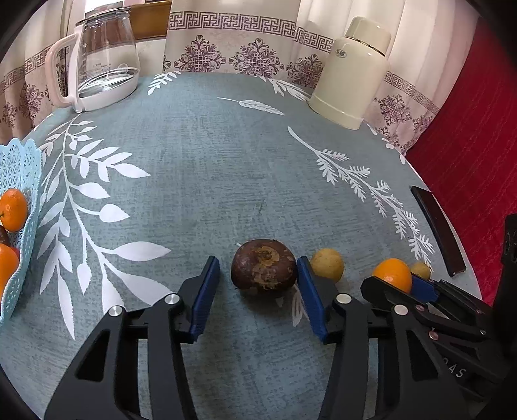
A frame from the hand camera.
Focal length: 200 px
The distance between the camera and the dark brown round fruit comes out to 10.8 cm.
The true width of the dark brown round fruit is 3.8 cm.
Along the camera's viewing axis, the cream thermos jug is 26.4 cm out.
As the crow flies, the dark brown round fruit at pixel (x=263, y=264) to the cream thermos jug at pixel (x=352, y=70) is 36.8 cm.
